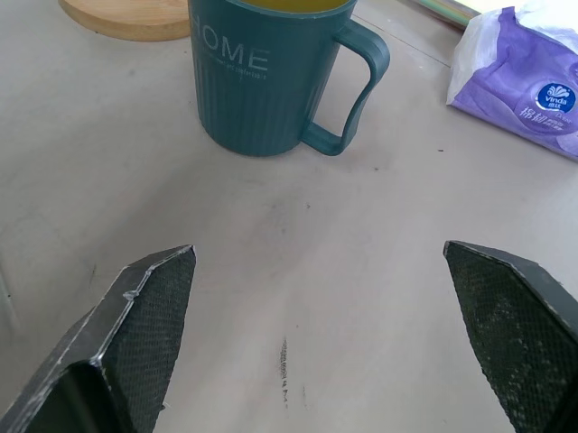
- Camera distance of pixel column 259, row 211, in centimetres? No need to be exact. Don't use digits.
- Twenty centimetres
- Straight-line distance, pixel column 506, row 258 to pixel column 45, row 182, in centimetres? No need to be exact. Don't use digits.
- Twenty-one centimetres
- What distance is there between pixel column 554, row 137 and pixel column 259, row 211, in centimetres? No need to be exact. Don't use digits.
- Twenty-three centimetres
